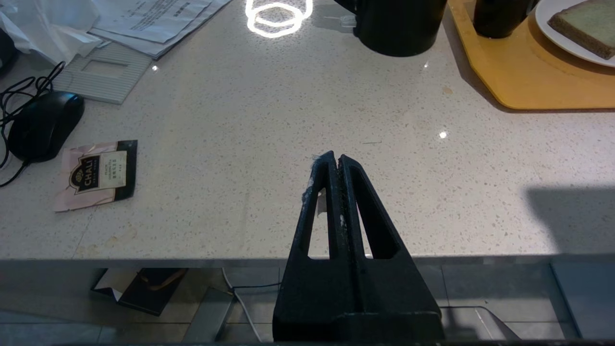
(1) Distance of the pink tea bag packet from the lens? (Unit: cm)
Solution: 38.7 centimetres.
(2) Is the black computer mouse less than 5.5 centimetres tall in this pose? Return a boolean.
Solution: True
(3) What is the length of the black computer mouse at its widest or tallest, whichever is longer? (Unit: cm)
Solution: 10.6 centimetres.
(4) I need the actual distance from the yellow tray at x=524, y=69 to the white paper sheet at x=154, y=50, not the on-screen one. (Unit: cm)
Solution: 57.7 centimetres.
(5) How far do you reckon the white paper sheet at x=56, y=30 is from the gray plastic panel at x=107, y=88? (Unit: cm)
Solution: 16.2 centimetres.
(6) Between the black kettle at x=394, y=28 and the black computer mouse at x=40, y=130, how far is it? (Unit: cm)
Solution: 50.8 centimetres.
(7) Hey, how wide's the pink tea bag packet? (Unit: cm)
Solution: 9.6 centimetres.
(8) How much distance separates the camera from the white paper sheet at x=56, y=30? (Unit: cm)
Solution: 50.7 centimetres.
